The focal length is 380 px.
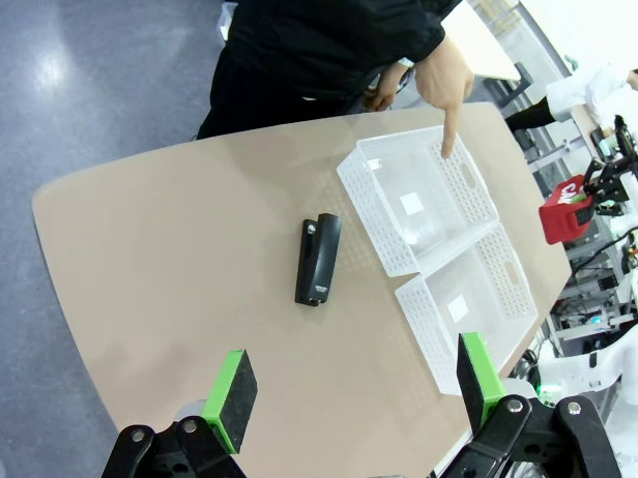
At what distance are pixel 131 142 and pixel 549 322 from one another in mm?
2968

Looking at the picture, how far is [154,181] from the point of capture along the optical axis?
0.42 m

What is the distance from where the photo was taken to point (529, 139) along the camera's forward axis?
3.60 meters

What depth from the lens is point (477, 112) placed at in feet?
3.10

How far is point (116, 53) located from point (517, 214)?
1706 mm

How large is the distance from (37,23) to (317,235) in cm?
182.2

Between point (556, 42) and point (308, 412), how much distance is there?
4.01m

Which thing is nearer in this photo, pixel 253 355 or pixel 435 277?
pixel 253 355

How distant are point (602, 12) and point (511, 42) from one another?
1.09 metres

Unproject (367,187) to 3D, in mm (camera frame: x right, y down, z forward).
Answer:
(70, -74, 539)

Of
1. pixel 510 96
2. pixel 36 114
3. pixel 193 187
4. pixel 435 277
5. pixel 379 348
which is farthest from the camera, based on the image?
pixel 510 96

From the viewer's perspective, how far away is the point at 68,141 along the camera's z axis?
46.51 inches

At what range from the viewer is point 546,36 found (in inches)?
112.30

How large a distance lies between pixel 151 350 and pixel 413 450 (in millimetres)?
406

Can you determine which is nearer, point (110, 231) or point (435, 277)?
point (110, 231)

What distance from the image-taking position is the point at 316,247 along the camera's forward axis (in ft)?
1.54

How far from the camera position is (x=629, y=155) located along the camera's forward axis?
18.65 inches

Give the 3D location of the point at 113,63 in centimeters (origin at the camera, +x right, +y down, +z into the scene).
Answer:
(-90.8, -78.1, 136.5)

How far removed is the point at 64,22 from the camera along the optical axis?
1.27 metres

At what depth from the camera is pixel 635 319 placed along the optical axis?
2.00 metres

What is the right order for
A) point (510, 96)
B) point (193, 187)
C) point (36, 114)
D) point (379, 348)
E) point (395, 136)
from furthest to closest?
1. point (510, 96)
2. point (36, 114)
3. point (395, 136)
4. point (379, 348)
5. point (193, 187)

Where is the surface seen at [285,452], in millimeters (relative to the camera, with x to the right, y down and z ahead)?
(-41, 258, 402)
